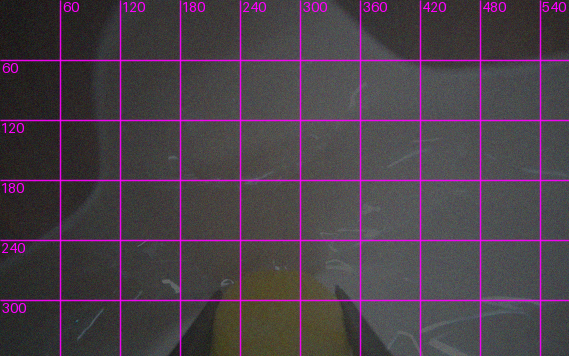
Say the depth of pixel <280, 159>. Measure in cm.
7 centimeters
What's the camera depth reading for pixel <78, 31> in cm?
8 centimeters
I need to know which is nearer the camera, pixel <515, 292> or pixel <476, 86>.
pixel <476, 86>
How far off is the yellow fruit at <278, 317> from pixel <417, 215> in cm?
7 centimeters
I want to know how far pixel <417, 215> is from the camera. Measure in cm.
8 centimeters
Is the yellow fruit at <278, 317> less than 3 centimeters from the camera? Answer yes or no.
no
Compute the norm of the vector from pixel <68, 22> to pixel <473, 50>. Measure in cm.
16 centimeters
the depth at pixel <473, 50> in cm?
7 centimeters
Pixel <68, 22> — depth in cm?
8 centimeters
